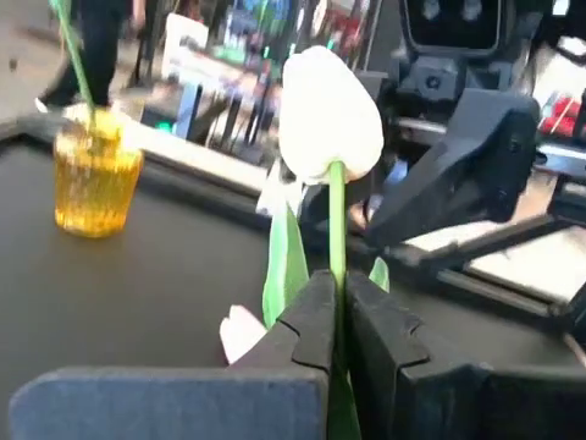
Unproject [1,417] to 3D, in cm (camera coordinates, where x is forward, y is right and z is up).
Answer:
(20.9, -15.3, -10.3)

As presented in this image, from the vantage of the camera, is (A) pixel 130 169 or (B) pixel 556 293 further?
(B) pixel 556 293

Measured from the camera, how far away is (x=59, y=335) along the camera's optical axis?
0.26 meters

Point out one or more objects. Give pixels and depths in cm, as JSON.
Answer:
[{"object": "white tulip", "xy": [330, 113], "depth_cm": 11.1}]

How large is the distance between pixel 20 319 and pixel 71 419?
11.05 inches

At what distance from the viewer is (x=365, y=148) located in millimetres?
113

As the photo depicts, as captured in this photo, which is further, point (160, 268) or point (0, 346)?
point (160, 268)

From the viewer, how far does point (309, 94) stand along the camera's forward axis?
0.11 meters

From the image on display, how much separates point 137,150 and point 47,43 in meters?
4.62

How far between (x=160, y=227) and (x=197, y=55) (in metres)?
1.19

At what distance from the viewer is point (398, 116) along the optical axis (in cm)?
20.5

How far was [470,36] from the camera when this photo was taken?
0.18 metres

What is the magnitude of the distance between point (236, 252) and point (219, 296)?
0.247 feet

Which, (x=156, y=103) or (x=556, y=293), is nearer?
(x=556, y=293)

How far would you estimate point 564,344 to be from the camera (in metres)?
0.47

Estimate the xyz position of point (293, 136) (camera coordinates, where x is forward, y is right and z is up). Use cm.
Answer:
(11.4, 0.0, 2.4)

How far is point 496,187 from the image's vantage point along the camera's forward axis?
170 mm

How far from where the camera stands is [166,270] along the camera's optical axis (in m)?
0.35
